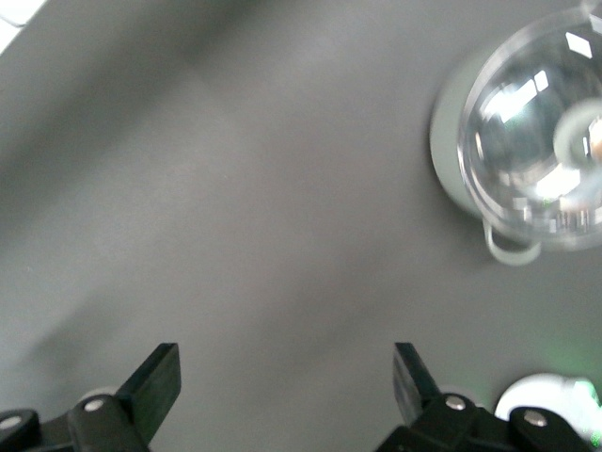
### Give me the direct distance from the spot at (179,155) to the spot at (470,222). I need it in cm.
46.0 cm

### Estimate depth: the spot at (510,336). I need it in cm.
60.6 cm

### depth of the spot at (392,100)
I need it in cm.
51.7 cm

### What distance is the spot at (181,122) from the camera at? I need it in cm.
54.5 cm

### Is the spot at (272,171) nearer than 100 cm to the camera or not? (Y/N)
Y

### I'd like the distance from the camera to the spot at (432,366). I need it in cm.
63.1 cm

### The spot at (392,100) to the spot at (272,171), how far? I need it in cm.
20.3 cm

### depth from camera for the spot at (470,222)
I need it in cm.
55.8 cm

